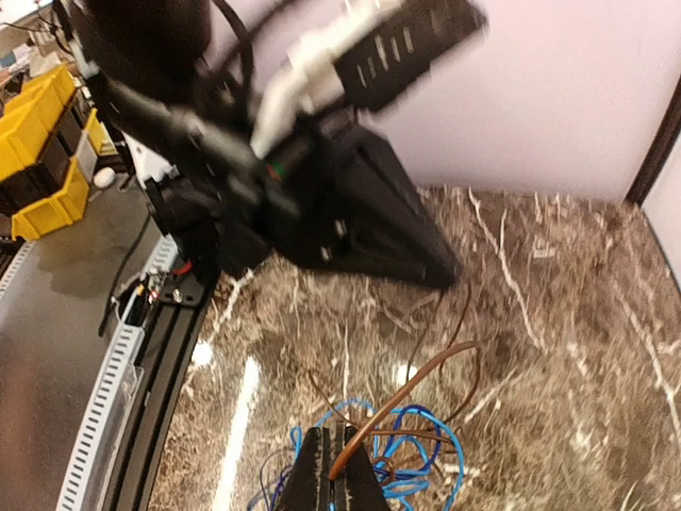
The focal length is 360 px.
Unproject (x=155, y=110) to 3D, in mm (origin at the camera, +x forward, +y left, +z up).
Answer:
(152, 84, 70)

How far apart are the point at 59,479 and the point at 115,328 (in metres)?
0.22

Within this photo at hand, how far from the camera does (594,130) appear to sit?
47.4 centimetres

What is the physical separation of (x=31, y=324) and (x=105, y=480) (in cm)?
30.5

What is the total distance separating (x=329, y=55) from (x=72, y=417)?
1.614 feet

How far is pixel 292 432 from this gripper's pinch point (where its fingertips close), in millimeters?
287

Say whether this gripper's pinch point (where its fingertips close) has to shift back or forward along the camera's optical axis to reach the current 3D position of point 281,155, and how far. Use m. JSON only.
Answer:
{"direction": "forward", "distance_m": 0.041}

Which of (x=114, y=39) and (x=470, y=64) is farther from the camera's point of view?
(x=470, y=64)

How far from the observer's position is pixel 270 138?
0.14 meters

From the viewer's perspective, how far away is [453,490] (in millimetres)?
291

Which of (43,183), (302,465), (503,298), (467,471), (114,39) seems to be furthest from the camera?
(43,183)

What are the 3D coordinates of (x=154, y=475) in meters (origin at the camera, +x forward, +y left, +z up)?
(0.317, 0.191, -0.238)

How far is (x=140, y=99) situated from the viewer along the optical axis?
0.15 m

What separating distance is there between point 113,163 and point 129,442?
0.61 metres

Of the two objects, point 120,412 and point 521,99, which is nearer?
point 120,412

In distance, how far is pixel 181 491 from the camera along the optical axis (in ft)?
1.00

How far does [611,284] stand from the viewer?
414 mm

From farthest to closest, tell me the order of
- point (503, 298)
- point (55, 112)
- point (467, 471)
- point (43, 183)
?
point (55, 112)
point (43, 183)
point (503, 298)
point (467, 471)

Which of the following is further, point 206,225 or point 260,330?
point 206,225

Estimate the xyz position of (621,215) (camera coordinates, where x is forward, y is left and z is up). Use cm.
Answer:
(49.4, -50.9, 7.1)

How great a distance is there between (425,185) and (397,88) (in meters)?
0.48

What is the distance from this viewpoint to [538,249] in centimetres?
46.7

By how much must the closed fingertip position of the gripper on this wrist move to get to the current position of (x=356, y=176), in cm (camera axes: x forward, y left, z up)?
(5.2, -1.0, 8.4)

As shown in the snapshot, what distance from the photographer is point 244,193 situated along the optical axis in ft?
0.41

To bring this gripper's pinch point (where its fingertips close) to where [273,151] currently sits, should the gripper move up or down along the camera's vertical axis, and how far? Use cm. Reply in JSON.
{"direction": "up", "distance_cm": 9.2}

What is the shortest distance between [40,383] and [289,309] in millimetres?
384

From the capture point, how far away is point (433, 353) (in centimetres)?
38.9
